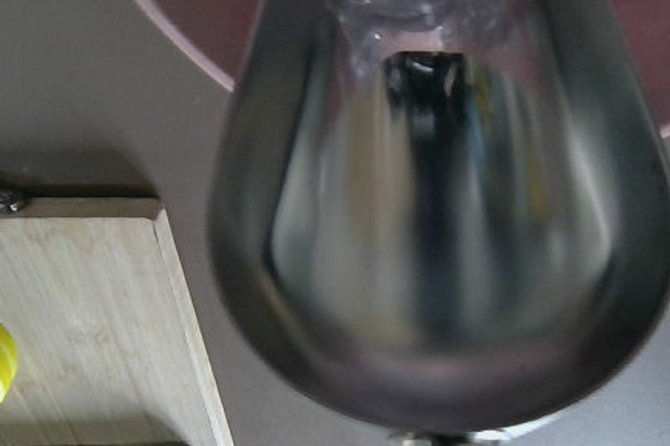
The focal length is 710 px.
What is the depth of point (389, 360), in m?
0.13
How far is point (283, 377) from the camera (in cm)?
13.6
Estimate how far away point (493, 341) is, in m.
0.13
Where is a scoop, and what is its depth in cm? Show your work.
Position in the image: (443, 227)
Edges: (240, 327), (652, 327)
Size in the image = 652 - 240 = 412 px
True size: about 8.2 cm
Distance = focal length * true size / size in the image = 710 * 8.2 / 412 = 14.1 cm
